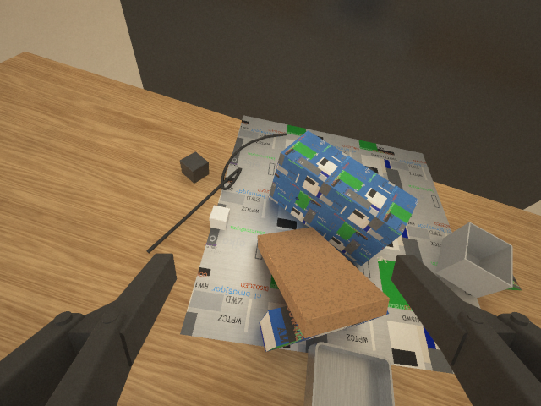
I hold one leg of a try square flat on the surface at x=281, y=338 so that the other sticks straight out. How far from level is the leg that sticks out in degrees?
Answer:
89
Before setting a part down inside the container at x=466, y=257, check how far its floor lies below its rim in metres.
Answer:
0.06
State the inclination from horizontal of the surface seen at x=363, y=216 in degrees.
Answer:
90
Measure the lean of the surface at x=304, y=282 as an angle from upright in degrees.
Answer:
54
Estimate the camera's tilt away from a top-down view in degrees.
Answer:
36
